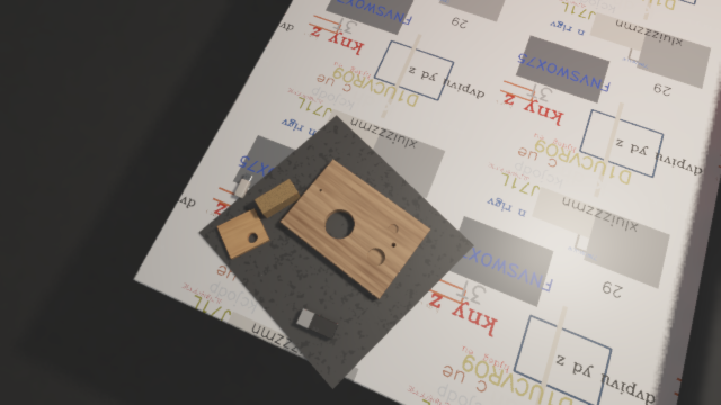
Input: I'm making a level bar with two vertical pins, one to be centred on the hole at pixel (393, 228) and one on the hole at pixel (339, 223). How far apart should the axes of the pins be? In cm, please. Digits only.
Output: 8.3
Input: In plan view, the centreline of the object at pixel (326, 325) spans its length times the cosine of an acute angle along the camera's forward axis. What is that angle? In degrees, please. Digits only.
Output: 63
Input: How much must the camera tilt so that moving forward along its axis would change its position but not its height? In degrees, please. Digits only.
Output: 73
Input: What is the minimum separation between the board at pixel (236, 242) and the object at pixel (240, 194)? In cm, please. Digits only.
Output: 2.7
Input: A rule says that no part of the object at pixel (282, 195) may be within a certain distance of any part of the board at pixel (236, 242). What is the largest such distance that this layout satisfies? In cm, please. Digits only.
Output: 0.9
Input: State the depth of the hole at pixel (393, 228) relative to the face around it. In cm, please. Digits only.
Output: 0.3
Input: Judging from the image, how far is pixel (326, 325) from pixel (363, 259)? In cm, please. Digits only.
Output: 11.0
